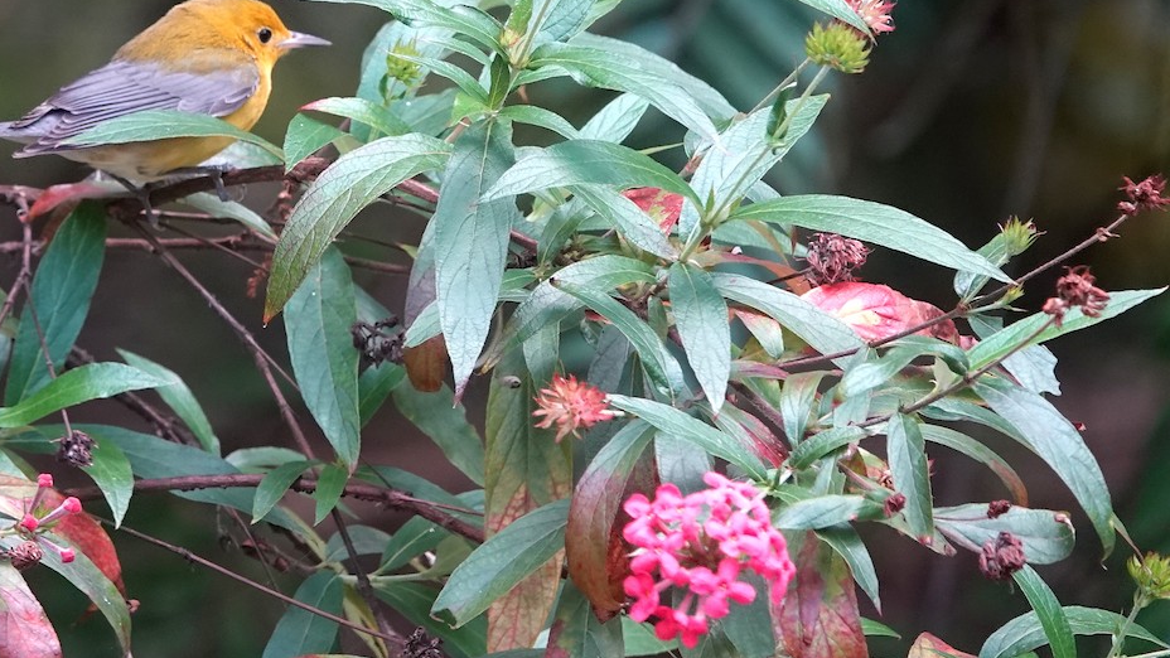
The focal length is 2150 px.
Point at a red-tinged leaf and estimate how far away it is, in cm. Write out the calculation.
Pixel: (517, 496)
Endpoints: (517, 347), (522, 643)
Apparent span = √((522 − 517)² + (643 − 347)²) = 296 px
Actual span ≈ 11.0 cm
Distance = focal length × actual span ÷ apparent span = 2150 × 11.0 ÷ 296 = 79.9 cm
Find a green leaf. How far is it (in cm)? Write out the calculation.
Pixel: (469, 241)
Endpoints: (458, 398), (484, 120)
Apparent span = √((484 − 458)² + (398 − 120)²) = 279 px
Actual span ≈ 9.7 cm
Distance = focal length × actual span ÷ apparent span = 2150 × 9.7 ÷ 279 = 74.7 cm
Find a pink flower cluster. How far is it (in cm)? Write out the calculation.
Pixel: (700, 555)
Endpoints: (631, 596), (769, 512)
Apparent span = √((769 − 631)² + (596 − 512)²) = 162 px
Actual span ≈ 5.1 cm
Distance = focal length × actual span ÷ apparent span = 2150 × 5.1 ÷ 162 = 67.7 cm
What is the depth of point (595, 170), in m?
0.75
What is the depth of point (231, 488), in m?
0.89
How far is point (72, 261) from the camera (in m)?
0.93
